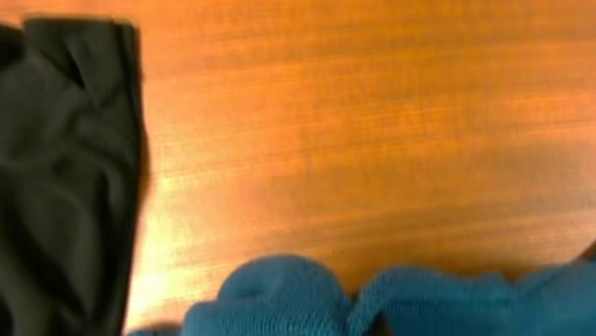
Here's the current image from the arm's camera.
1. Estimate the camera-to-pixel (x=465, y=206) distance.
Its depth is about 31.9 centimetres.
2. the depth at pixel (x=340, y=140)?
33.3 centimetres from the camera.
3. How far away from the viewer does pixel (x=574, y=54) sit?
33.2 centimetres or so.
